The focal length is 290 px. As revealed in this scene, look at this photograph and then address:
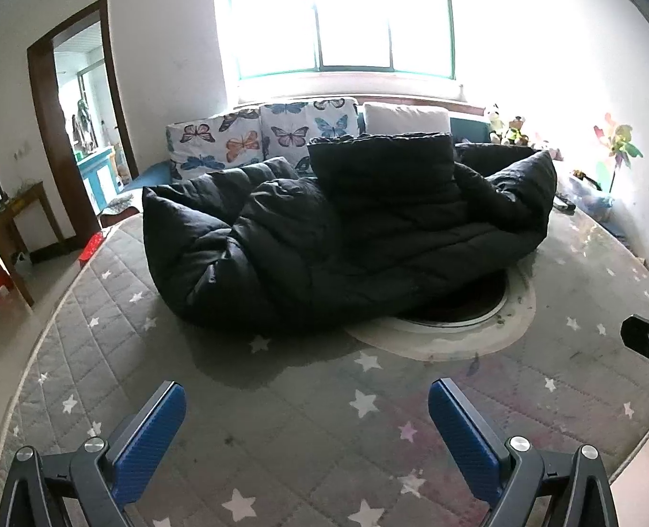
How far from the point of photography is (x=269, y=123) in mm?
1969

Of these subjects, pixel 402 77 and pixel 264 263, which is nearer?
pixel 264 263

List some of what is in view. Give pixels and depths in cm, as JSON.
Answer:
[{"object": "round table", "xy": [258, 432], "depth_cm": 25.1}]

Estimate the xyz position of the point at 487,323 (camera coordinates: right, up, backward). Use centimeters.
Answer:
(22.1, -7.5, -34.6)

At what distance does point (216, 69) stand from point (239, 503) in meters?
2.602

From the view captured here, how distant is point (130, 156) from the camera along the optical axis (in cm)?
199.2

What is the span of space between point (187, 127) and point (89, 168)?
5.713ft

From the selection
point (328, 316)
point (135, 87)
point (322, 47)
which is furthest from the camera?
point (322, 47)

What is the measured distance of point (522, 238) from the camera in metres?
0.402

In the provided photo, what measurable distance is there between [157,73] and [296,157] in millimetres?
1417

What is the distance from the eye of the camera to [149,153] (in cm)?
206.2

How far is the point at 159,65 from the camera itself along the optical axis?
170.4 centimetres

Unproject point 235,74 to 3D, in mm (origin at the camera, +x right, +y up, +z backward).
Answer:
(-838, 1928, -2410)

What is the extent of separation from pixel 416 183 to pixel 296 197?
16.8cm

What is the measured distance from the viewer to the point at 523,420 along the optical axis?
0.753 ft

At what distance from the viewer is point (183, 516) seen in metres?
0.171

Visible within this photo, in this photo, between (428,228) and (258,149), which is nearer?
(428,228)

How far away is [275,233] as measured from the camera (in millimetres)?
330
